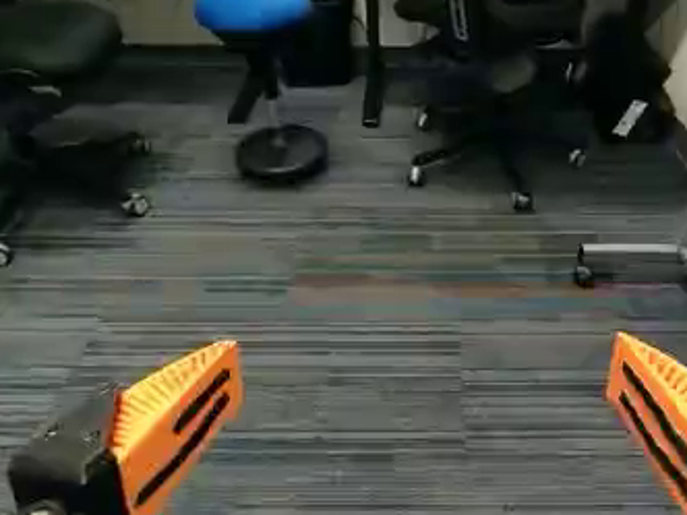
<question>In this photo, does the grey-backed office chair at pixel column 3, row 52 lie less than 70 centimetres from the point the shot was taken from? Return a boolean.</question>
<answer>False</answer>
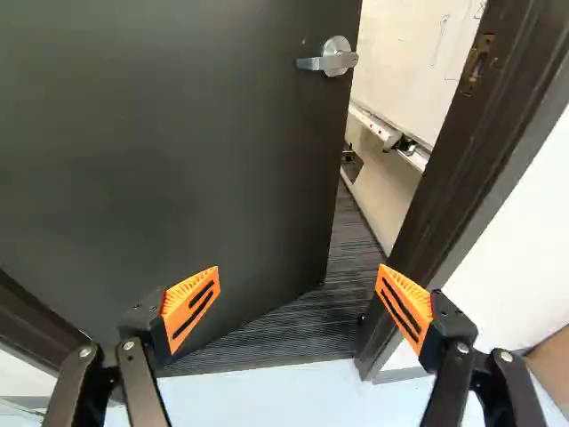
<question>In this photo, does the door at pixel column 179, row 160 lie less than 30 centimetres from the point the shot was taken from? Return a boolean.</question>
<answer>False</answer>
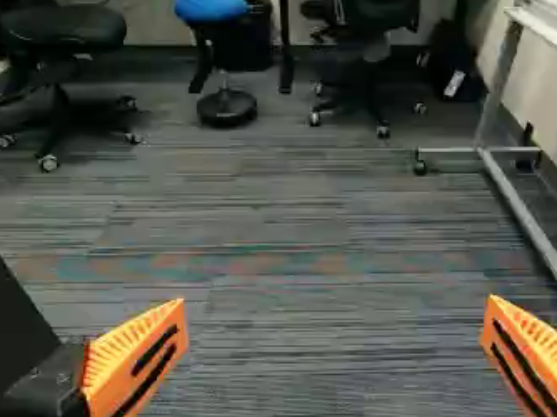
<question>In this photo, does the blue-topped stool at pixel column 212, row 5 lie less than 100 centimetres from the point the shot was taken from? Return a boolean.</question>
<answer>False</answer>
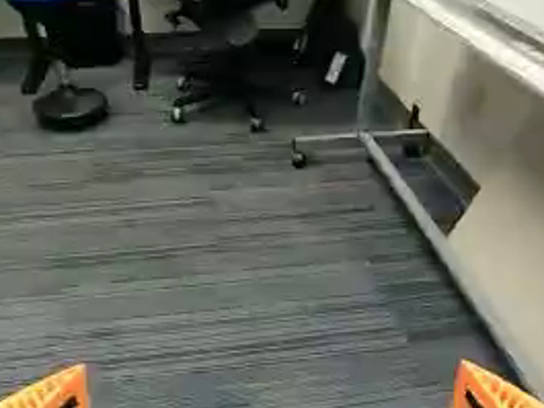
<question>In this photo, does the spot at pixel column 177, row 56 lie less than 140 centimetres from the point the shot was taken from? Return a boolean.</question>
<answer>False</answer>
